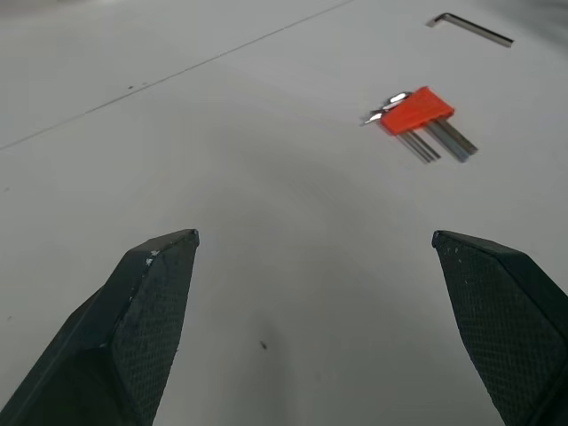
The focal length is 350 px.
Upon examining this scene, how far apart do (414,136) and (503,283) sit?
175mm

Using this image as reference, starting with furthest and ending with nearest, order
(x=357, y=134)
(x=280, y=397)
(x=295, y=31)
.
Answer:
(x=295, y=31) → (x=357, y=134) → (x=280, y=397)

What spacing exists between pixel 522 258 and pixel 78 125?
0.240 m

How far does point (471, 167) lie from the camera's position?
214 mm

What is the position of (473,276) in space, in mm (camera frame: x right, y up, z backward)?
(44, -14, -81)

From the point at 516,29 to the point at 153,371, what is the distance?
1.292 ft

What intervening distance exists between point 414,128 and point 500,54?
136 millimetres

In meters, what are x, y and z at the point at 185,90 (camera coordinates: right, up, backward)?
(-0.070, 0.087, -0.243)

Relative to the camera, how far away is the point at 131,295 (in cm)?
6.2

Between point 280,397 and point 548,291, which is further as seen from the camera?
point 280,397

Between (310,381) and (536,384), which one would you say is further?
(310,381)

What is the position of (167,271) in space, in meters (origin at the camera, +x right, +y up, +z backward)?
(-0.026, -0.012, -0.077)

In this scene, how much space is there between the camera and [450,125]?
234 mm

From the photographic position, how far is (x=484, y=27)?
31.1 cm

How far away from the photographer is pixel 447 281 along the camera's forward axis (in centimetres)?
9.5

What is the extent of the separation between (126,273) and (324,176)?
14.8cm

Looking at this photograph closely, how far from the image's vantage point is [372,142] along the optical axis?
222mm

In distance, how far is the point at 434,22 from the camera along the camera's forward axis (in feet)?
1.017

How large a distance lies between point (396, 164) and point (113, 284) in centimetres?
18.3

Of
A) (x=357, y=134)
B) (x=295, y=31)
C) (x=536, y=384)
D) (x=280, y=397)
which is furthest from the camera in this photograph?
(x=295, y=31)

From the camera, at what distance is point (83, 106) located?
228mm

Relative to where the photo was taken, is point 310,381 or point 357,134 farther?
point 357,134

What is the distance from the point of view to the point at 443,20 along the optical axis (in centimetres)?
31.3
